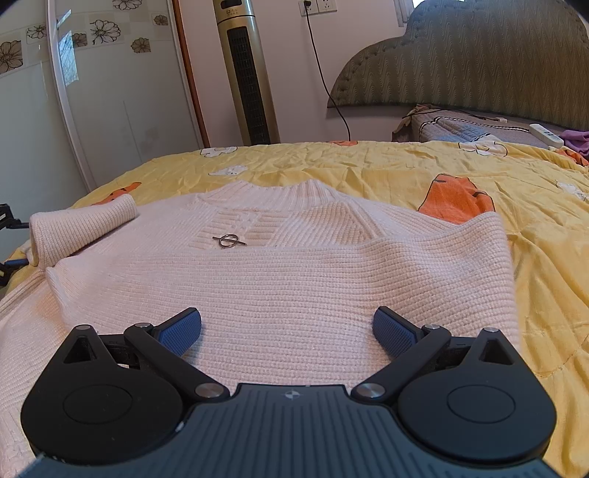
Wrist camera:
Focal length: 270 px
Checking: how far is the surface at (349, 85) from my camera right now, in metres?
1.034 m
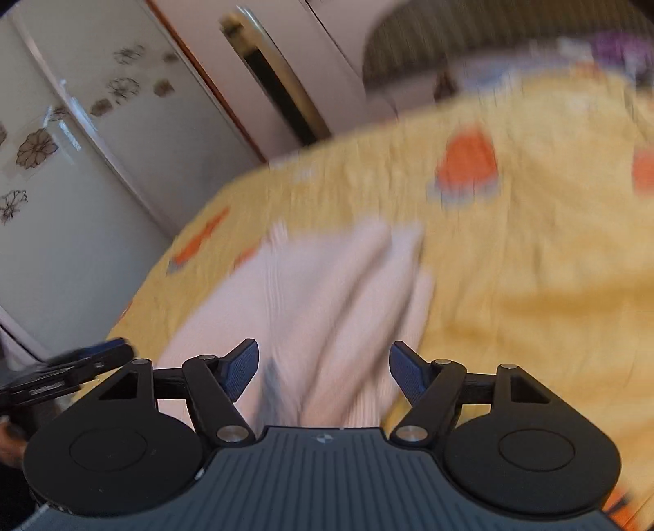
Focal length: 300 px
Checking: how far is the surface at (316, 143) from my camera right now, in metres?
1.014 m
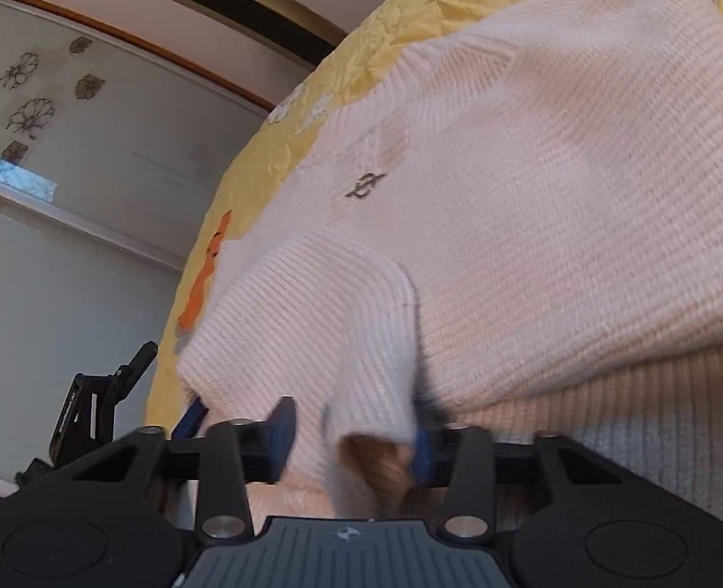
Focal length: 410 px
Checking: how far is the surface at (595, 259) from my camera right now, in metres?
0.114 m
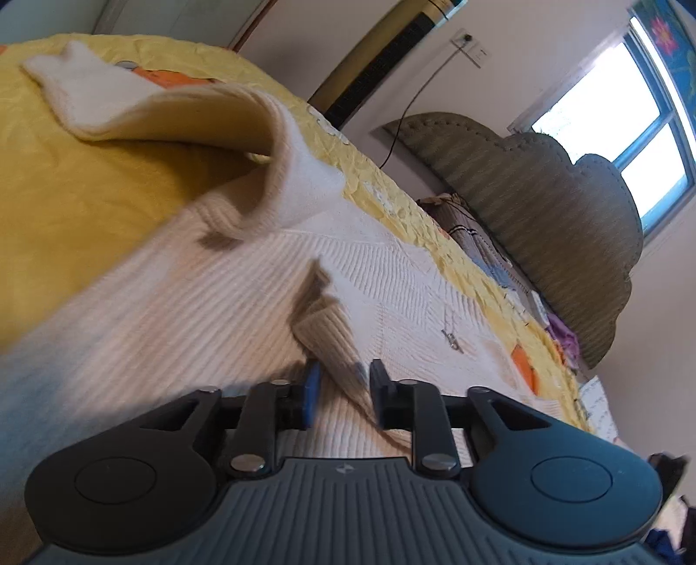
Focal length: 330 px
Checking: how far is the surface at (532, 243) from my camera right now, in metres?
1.345 m
